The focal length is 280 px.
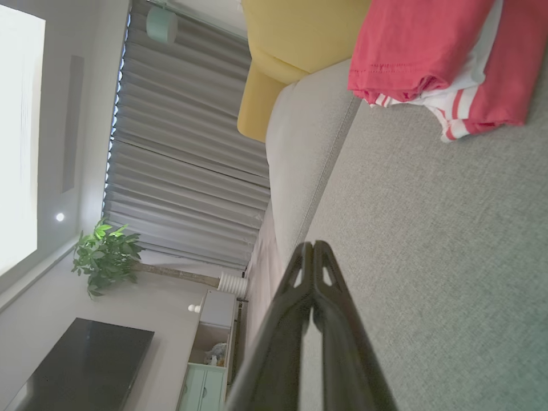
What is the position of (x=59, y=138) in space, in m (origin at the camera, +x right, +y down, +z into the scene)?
(-2.211, -0.686, 3.194)

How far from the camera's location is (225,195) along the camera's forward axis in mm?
3917

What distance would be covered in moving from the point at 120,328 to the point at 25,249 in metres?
1.352

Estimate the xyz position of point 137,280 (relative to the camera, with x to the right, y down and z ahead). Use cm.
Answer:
(-161.6, 90.0, 348.8)

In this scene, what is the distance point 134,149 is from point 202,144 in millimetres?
817

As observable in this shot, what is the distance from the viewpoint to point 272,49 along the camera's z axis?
1297 millimetres

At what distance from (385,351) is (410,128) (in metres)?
0.170

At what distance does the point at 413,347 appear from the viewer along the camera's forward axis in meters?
0.150

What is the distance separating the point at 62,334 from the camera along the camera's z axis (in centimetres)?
250.5

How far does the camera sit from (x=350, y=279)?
0.775 ft

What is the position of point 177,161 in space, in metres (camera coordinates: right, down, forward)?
(-1.197, -0.538, 3.749)

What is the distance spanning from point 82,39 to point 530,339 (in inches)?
155.80

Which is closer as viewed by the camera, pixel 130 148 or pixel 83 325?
pixel 83 325

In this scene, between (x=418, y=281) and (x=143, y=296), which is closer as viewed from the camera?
(x=418, y=281)

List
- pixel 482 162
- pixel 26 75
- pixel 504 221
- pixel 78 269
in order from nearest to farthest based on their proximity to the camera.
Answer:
pixel 504 221, pixel 482 162, pixel 26 75, pixel 78 269

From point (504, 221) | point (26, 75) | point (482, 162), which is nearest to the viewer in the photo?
point (504, 221)

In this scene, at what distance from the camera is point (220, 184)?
3.865 meters

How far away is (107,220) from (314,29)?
405.6 centimetres

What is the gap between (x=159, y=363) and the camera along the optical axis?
2564 millimetres

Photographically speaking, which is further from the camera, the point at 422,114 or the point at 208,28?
the point at 208,28

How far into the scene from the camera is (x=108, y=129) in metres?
3.549

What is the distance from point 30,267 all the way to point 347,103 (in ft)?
12.674

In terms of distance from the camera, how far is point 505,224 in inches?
4.74
